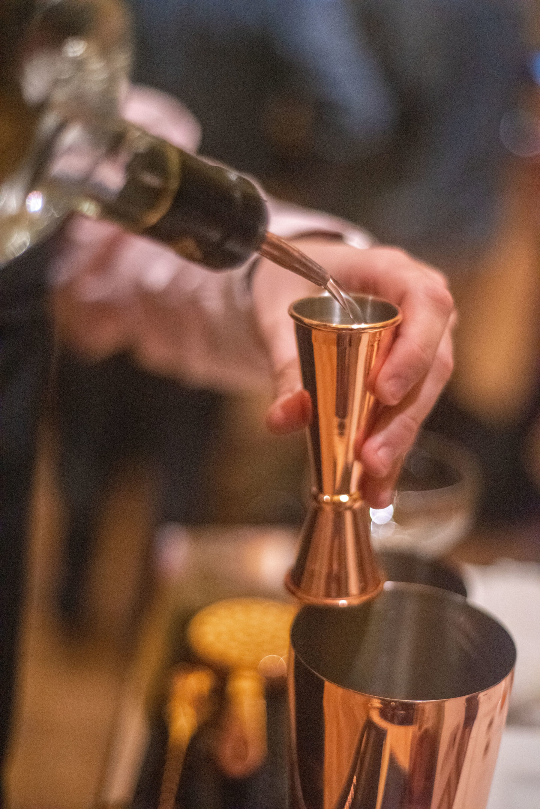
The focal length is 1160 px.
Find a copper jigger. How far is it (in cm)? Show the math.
Location: (334, 446)
Endpoints: (331, 604), (356, 295)
Size in the image = √((356 − 331)² + (604 − 295)²) = 310 px
True size ≈ 11.5 cm
Distance = focal length × true size ÷ size in the image = 1160 × 11.5 ÷ 310 = 43.0 cm
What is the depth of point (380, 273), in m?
0.48
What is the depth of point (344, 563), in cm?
43.0
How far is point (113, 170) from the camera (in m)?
0.43
